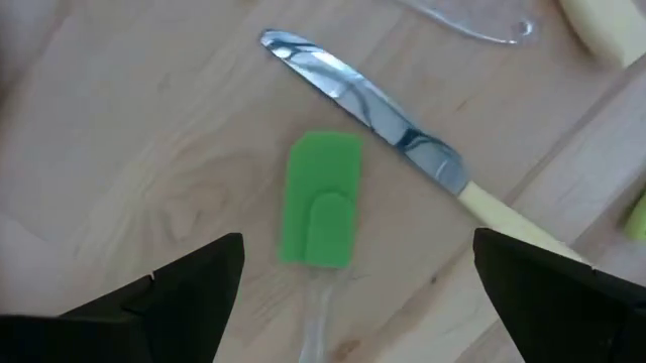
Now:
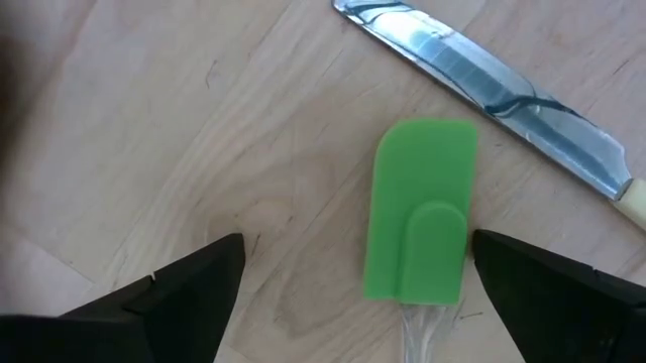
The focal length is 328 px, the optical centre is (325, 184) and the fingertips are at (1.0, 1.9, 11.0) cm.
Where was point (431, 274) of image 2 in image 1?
[327, 245]
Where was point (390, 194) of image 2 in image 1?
[298, 184]
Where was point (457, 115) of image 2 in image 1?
[352, 129]
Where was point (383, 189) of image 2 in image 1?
[292, 180]
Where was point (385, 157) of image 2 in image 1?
[295, 160]
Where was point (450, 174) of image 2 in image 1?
[342, 171]
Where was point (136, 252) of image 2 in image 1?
[98, 224]
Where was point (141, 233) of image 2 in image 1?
[102, 210]
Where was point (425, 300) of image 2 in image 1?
[323, 264]
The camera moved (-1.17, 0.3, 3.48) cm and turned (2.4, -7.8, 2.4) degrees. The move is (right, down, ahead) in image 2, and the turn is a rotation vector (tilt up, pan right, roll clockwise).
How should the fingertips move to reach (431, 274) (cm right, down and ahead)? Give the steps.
In image 1: (327, 245)
Lens distortion: small
With the camera's turn undone = (327, 245) rotated by (-2.4, 7.8, -2.4) degrees = (375, 259)
Disparity in x = 375 - 431 = -56 px
Pixels from centre = 375 - 325 = 50 px
Depth = (focal length × move right - pixels from centre × move ahead) / disparity = (328 × (-1.17) - 50 × 3.48) / (-56) = (-383.76 - 174) / (-56) = -557.76 / (-56) = 10.0 cm
Right of the camera = (x - centre x) × depth / focal length = (431 - 325) × 10.0 / 328 = 3.2 cm
Down from the camera = (y - centre y) × depth / focal length = (274 - 184) × 10.0 / 328 = 2.7 cm
Offset = (right, down, depth) - fingertips = (3.2, 2.7, 10.0) - (1.0, 1.9, 11.0) = (2.2, 0.8, -1.0) cm
If I closed now, would that point be between the fingertips? maybe
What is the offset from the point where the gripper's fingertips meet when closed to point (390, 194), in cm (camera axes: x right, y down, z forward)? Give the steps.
In image 1: (298, 184)
Lens distortion: small
With the camera's turn undone = (298, 184) rotated by (-2.4, 7.8, -2.4) degrees = (343, 198)
Disparity in x = 343 - 390 = -47 px
Pixels from centre = 343 - 325 = 18 px
Depth = (focal length × move right - pixels from centre × move ahead) / disparity = (328 × (-1.17) - 18 × 3.48) / (-47) = (-383.76 - 62.64) / (-47) = -446.4 / (-47) = 9.5 cm
Right of the camera = (x - centre x) × depth / focal length = (390 - 325) × 9.5 / 328 = 1.9 cm
Down from the camera = (y - centre y) × depth / focal length = (194 - 184) × 9.5 / 328 = 0.3 cm
Offset = (right, down, depth) - fingertips = (1.9, 0.3, 9.5) - (1.0, 1.9, 11.0) = (0.9, -1.6, -1.5) cm
If I closed now, would that point be between the fingertips? no
